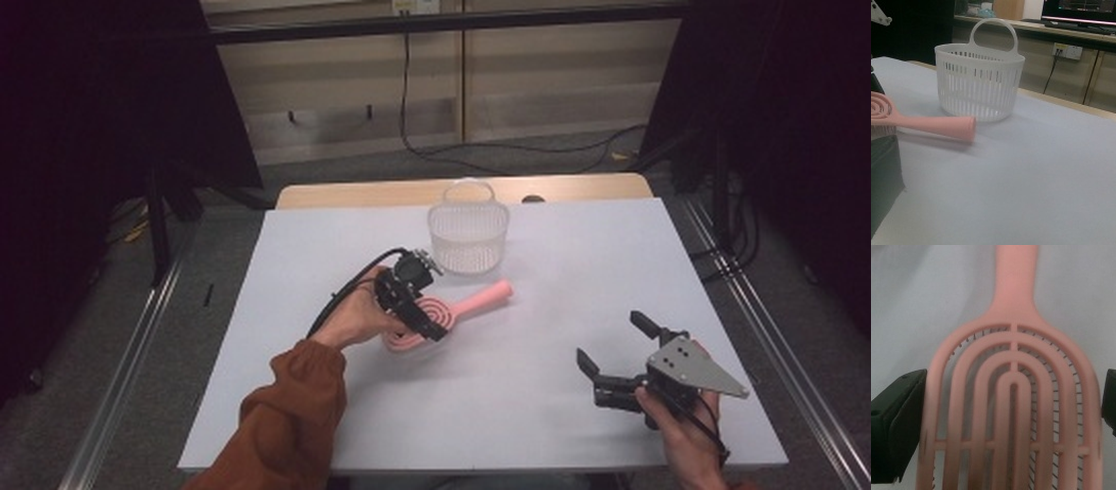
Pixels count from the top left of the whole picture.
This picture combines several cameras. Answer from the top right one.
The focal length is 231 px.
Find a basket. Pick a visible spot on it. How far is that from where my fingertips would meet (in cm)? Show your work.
Where the fingertips would meet: pixel (1009, 140), depth ≈ 11.2 cm
Basket: pixel (979, 85), depth ≈ 31.5 cm
Ahead = object depth - fingertip depth = 31.5 - 11.2 = 20.3 cm
Right of the fingertips ≈ -2.5 cm
Down from the fingertips ≈ -6.3 cm
Distance = √(ahead² + right² + down²) = √(20.3² + (-2.5)² + (-6.3)²) = 21.4 cm
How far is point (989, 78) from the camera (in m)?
0.311
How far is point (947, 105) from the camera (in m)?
0.357
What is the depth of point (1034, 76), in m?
1.571
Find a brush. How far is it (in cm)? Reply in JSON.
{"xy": [925, 124], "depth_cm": 27.5}
